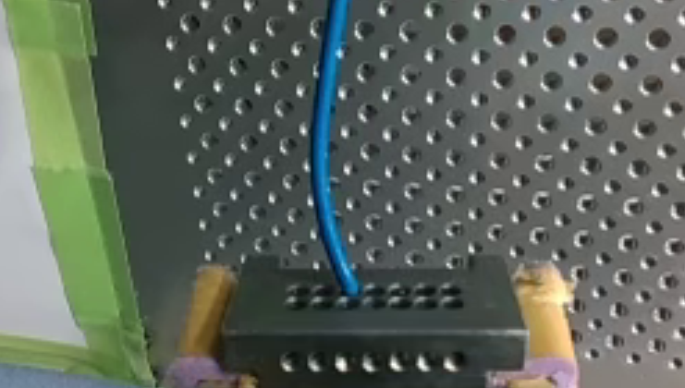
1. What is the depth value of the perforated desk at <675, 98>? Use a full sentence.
The distance between the lens and the perforated desk at <675, 98> is 34.2 centimetres.
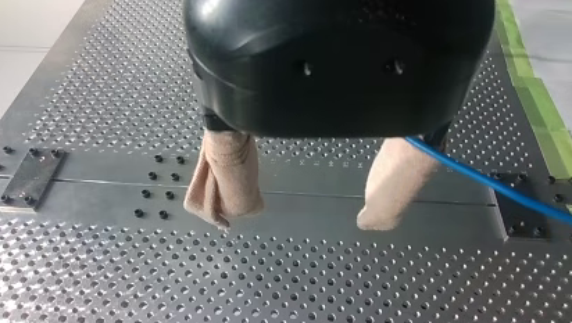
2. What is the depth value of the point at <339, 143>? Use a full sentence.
The distance between the lens and the point at <339, 143> is 60.3 centimetres.
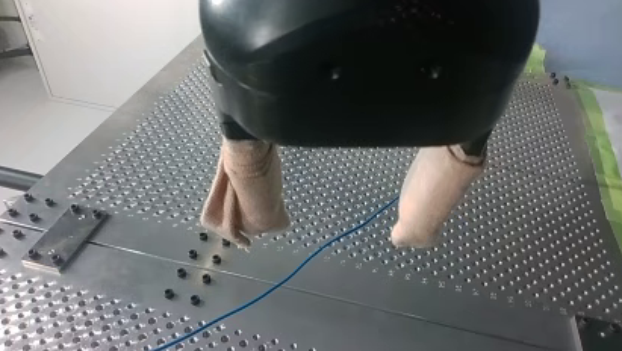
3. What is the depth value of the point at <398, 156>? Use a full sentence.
The distance between the lens and the point at <398, 156> is 73.9 centimetres.
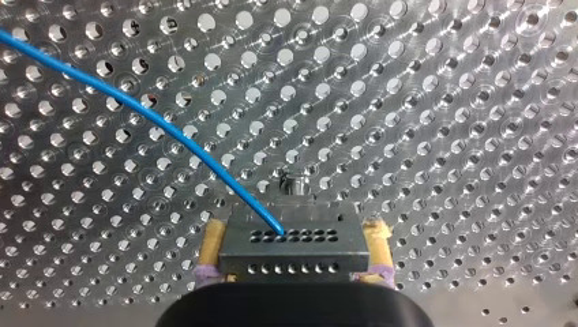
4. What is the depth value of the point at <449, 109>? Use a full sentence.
The distance between the lens and the point at <449, 109> is 24.2 centimetres.
